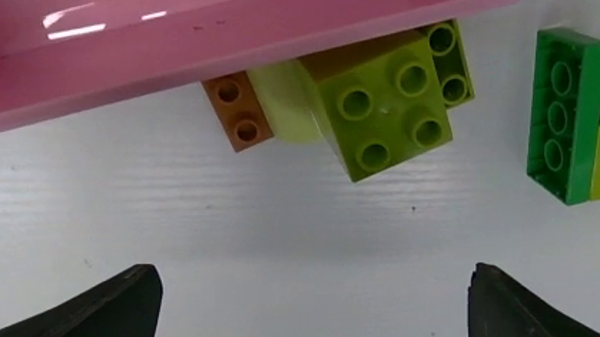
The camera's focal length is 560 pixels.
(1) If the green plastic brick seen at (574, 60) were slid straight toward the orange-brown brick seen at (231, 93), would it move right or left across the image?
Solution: Left.
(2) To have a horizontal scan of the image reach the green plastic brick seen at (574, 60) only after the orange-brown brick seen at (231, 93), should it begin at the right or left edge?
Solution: Left.
